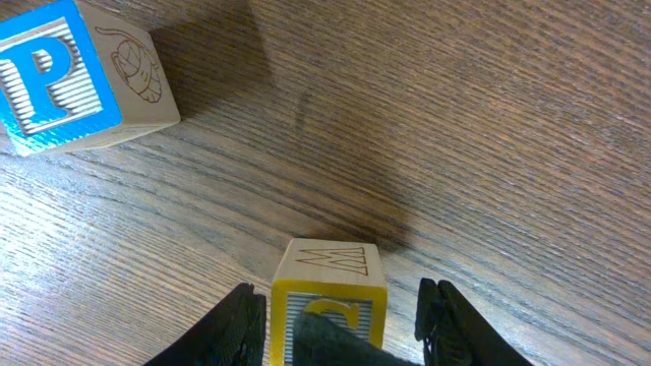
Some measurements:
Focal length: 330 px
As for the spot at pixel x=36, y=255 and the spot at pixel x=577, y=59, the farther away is the spot at pixel x=36, y=255.
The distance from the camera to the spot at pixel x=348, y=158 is 0.109m.
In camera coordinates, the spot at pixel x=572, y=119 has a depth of 0.103m.
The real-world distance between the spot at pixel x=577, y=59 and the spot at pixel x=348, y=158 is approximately 0.076m.
